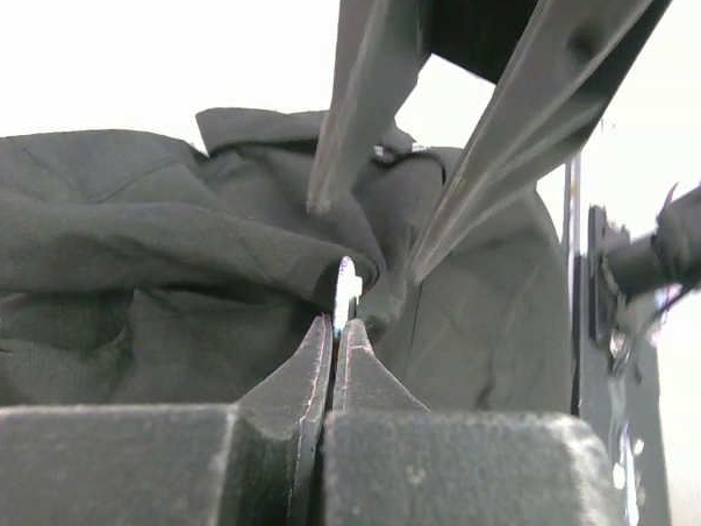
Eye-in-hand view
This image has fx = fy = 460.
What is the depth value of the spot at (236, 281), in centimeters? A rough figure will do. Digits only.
18
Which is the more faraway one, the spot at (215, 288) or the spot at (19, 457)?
spot at (215, 288)
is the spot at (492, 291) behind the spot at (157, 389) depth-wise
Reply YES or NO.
YES
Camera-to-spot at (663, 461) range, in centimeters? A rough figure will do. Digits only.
43
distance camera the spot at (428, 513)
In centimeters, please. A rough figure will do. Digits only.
3
